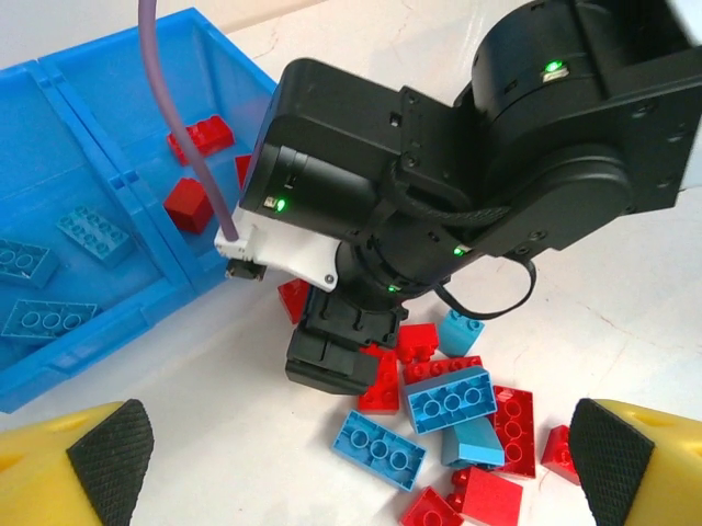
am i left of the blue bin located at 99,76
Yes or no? no
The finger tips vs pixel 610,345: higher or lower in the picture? lower
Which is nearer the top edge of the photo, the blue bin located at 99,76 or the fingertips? the blue bin located at 99,76
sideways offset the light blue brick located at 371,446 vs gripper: right 1.2cm
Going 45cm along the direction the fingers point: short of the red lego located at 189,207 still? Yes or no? no
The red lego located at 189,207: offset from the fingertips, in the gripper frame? left 15.4cm, down 5.4cm, forward 31.0cm
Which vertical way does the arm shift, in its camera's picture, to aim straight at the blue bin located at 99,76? up
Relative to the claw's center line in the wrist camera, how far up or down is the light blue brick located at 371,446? down 18.6cm
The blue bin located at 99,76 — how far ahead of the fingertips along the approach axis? 36.8cm
